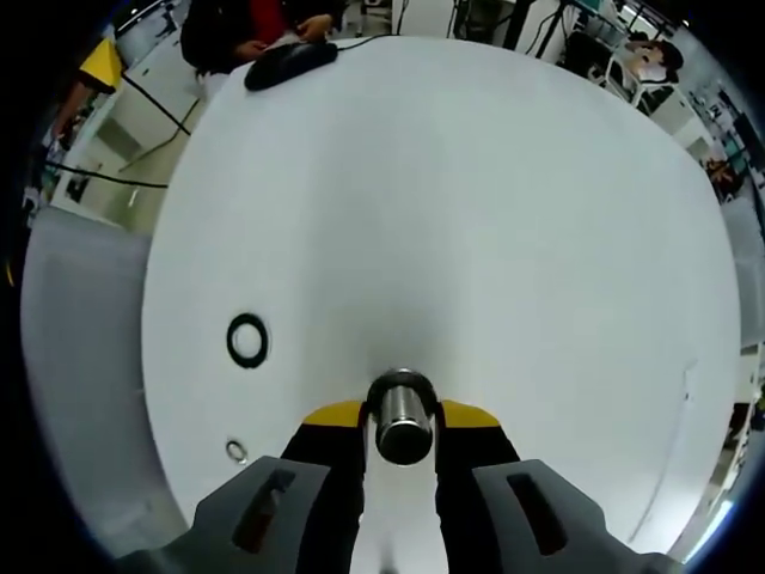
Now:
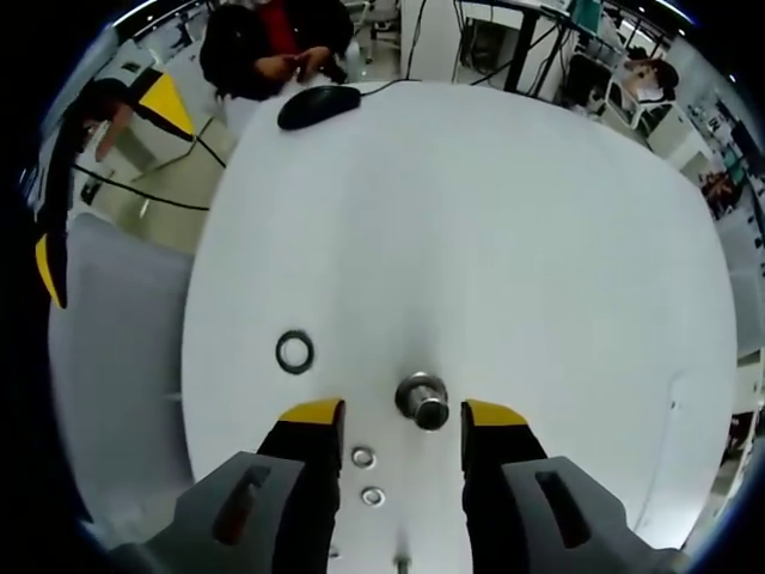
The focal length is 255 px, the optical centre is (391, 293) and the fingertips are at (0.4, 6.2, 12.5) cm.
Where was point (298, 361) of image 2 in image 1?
[251, 351]
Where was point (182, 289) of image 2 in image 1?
[141, 274]
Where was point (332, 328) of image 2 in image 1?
[296, 315]
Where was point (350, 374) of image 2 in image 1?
[317, 370]
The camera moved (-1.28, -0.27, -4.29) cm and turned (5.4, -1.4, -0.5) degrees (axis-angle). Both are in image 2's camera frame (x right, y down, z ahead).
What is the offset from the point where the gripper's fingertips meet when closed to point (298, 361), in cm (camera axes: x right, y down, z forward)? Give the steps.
Same point in image 1: (251, 351)
Lens distortion: too large to triangulate
Depth by eye ≈ 18.1 cm
Right of the camera ≈ -7.1 cm
Down from the camera ≈ 5.2 cm
Offset = (right, down, depth) − fingertips = (-7.1, 5.2, 18.1) − (0.4, 6.2, 12.5) = (-7.5, -1.0, 5.6) cm
Is that point where the fingertips would close? no
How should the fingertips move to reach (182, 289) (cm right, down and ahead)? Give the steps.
Same point in image 1: (141, 274)
Lens distortion: too large to triangulate
Depth by eye ≈ 20.7 cm
Right of the camera ≈ -22.6 cm
Down from the camera ≈ -0.3 cm
Offset = (right, down, depth) − fingertips = (-22.6, -0.3, 20.7) − (0.4, 6.2, 12.5) = (-23.0, -6.5, 8.2) cm
Is that point where the fingertips would close? no
